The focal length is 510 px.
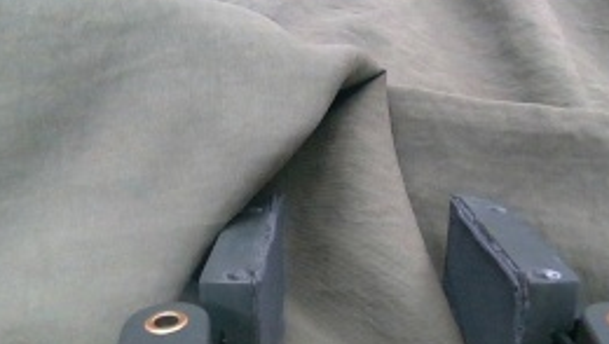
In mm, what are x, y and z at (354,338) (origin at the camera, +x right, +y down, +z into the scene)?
(9, 31, 91)

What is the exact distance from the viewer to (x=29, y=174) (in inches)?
4.13

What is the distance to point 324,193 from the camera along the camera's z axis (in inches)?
4.21

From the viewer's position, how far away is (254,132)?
0.093m

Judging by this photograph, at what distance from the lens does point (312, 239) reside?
0.336 ft

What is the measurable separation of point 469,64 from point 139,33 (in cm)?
9.1

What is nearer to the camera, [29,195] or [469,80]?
[29,195]

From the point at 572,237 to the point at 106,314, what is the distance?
0.291 feet

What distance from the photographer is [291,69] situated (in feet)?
0.320

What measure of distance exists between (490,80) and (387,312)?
8.1 cm

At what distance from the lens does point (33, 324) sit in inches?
3.63

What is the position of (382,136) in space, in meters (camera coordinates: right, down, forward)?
(0.017, -0.008, 0.113)

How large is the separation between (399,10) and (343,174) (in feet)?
0.271

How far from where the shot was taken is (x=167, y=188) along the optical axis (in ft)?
0.308

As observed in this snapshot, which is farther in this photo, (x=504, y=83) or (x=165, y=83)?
(x=504, y=83)

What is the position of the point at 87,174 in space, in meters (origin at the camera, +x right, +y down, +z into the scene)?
(-0.042, 0.001, 0.100)

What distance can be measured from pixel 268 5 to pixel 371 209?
101 mm

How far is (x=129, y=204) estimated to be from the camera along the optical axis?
0.313 ft

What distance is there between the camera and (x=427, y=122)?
4.64 inches

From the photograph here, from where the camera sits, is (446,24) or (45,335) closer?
(45,335)

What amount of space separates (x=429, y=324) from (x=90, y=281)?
0.061m
